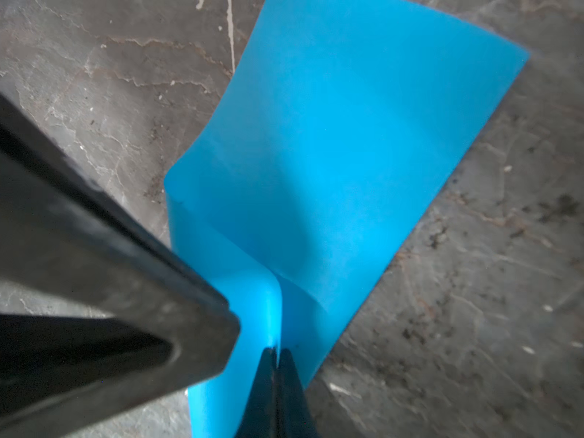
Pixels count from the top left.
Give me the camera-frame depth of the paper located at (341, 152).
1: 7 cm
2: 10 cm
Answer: 2
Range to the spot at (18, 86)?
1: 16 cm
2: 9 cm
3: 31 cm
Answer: 1
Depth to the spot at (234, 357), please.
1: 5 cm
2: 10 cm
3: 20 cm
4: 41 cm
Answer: 2
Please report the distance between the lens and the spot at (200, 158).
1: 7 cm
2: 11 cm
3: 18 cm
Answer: 2
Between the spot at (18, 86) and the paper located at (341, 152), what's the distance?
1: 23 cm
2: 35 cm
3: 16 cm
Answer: 1
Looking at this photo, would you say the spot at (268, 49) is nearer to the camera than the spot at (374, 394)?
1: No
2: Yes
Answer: 1
